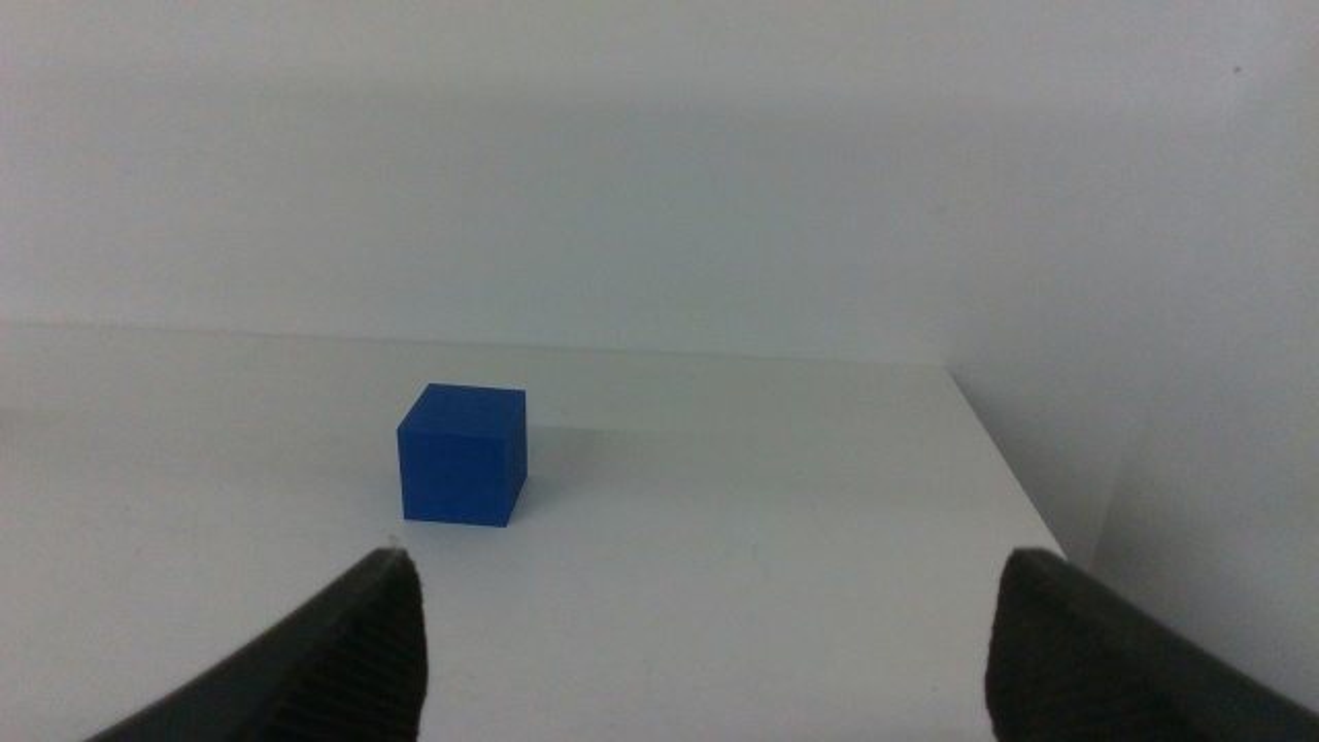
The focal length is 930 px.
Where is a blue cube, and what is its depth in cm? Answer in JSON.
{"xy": [464, 423], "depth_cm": 44.2}
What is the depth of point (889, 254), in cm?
62.1
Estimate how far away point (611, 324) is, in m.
0.644
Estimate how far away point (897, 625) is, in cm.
40.1
